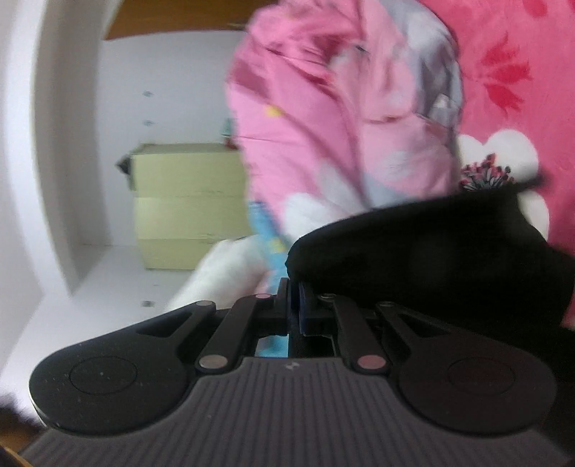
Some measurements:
straight-line distance the yellow-green wardrobe @ [187, 204] to the spot at [110, 60] (feet):
5.0
lens-to-yellow-green wardrobe @ [187, 204] distance (feet):
6.1
nearest pick (the spot at [334, 299], the spot at [90, 135]):
spot at [334, 299]
greater camera distance (the spot at [246, 369], the spot at [82, 120]):
spot at [82, 120]
the spot at [222, 203] depth from viewpoint (feet):
6.3
